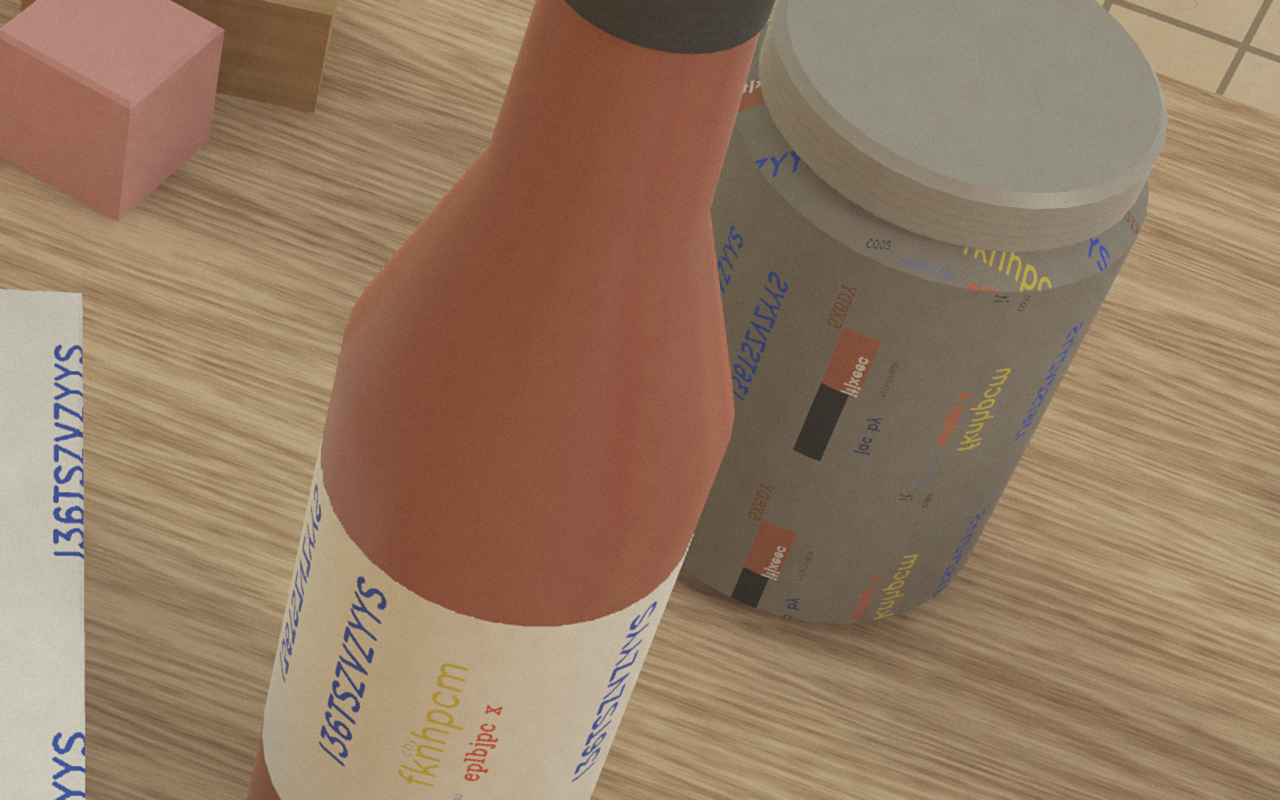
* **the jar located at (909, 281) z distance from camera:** 17.7 in.
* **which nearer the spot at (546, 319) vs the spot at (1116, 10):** The spot at (546, 319).
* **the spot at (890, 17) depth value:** 18.4 in.
